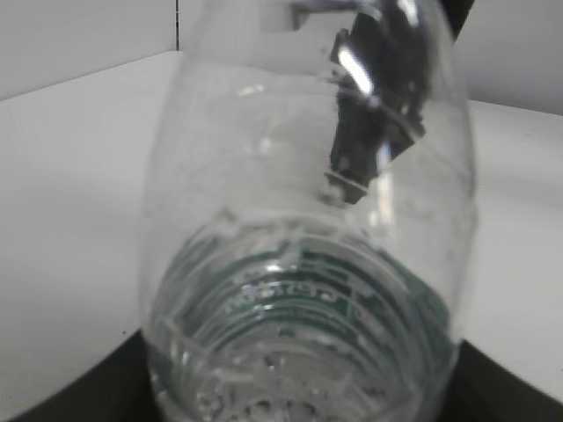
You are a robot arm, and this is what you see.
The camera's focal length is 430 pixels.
far object pixel (547, 359) vs pixel (247, 137)	pixel (247, 137)
pixel (27, 200) depth estimate (cm)	27
pixel (433, 105)–pixel (27, 200) distance (cm)	44
viewer distance to pixel (8, 319) (cm)	19
viewer distance to pixel (552, 89) (cm)	58
pixel (433, 105) compared to pixel (371, 207), nearer	pixel (371, 207)
